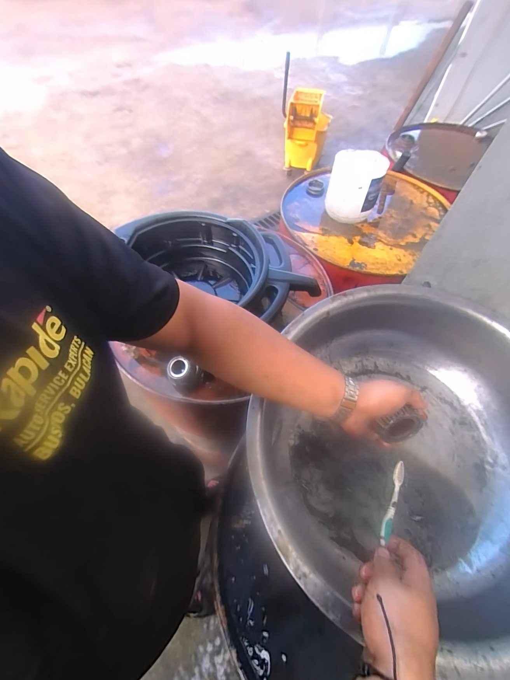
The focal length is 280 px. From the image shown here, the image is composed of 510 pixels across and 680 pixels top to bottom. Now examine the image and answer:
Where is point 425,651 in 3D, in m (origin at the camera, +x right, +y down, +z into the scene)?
(0.143, 0.261, 0.238)

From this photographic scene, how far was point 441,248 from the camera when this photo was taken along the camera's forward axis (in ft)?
1.64

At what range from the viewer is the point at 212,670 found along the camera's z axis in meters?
0.95

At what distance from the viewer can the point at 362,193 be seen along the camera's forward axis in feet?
2.68

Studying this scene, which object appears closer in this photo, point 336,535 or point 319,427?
point 336,535

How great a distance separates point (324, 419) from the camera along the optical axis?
55.6 centimetres

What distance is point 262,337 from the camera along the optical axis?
0.36 meters

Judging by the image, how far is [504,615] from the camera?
1.156ft

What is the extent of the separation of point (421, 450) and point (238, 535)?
36.8cm

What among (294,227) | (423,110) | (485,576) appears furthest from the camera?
(423,110)

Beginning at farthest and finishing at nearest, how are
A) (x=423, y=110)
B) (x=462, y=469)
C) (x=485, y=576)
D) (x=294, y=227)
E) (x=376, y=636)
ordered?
(x=423, y=110)
(x=294, y=227)
(x=462, y=469)
(x=485, y=576)
(x=376, y=636)

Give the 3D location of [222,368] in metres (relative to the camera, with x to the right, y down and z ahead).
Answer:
(-0.043, 0.037, 0.375)

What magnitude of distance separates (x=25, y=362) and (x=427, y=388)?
0.64 metres

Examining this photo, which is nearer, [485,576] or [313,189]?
[485,576]

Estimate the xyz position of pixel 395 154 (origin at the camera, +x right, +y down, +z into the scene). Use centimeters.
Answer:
(55.8, -73.4, 112.8)

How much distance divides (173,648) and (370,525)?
105.5 centimetres

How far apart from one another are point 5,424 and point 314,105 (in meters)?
2.77

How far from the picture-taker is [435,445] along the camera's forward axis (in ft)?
1.75

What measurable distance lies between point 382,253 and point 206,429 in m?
0.74

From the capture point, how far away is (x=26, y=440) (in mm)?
166

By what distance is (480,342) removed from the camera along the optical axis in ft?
1.66

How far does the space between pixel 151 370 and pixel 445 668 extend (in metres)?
0.61
